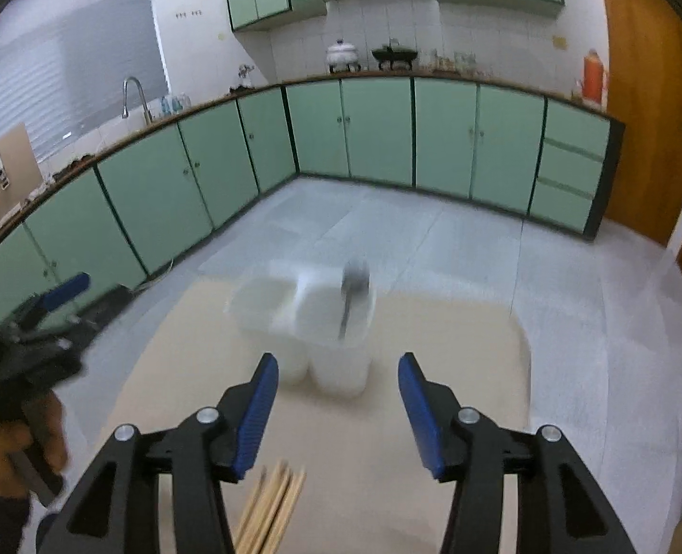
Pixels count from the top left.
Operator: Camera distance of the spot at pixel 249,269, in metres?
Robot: Roughly 1.374m.
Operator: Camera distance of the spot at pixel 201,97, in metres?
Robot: Roughly 1.708m.
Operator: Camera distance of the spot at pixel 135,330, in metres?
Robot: Roughly 1.126m.
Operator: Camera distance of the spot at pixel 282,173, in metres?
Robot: Roughly 2.034m.
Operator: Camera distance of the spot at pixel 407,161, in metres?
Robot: Roughly 1.660m.
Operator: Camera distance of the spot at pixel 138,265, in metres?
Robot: Roughly 1.278m.
